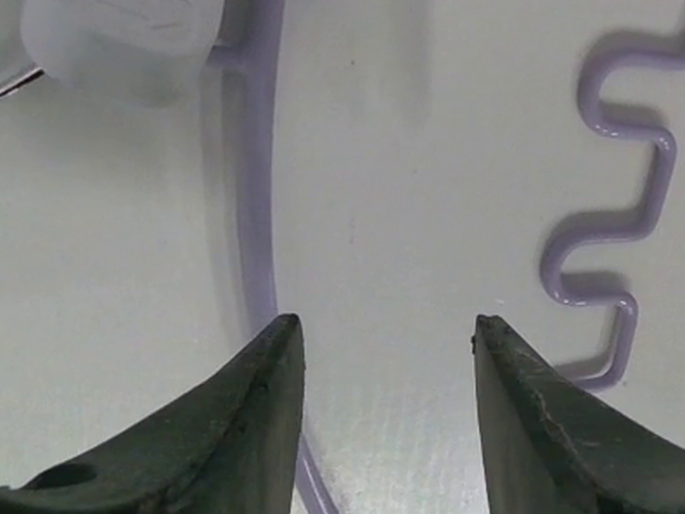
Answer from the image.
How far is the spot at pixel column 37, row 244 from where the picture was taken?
approx. 15.6 centimetres

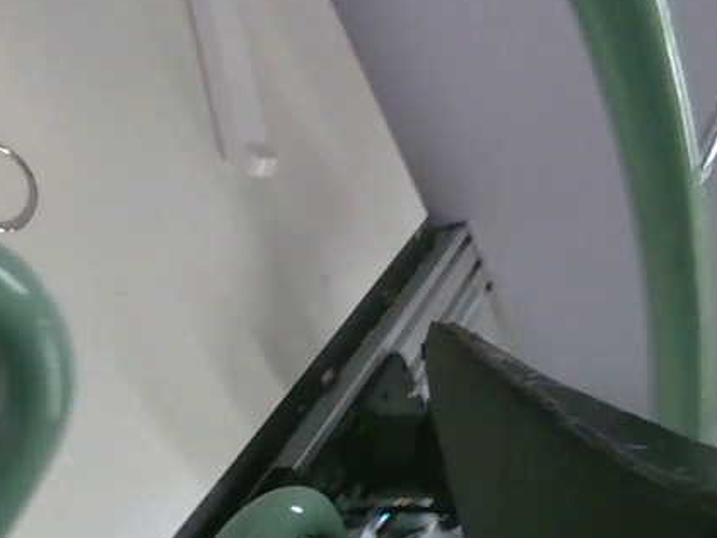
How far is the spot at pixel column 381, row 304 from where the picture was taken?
approx. 68.1 centimetres

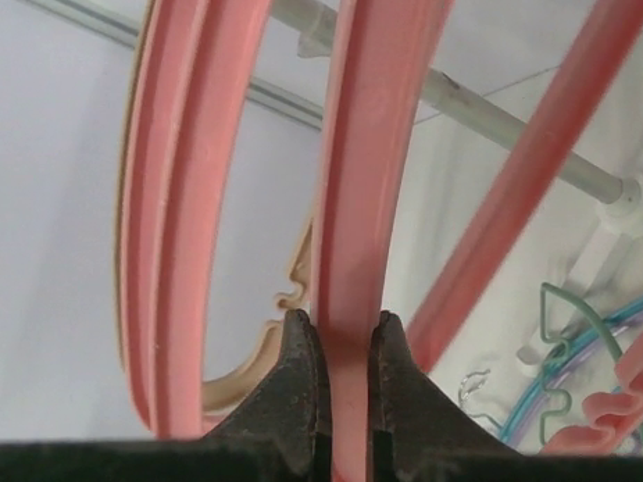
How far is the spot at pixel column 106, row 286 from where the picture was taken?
approx. 84.4 centimetres

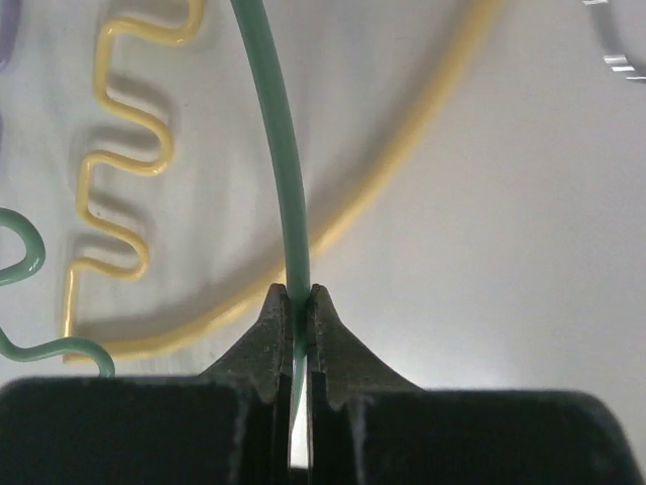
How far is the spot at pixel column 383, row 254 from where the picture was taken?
approx. 18.2 centimetres

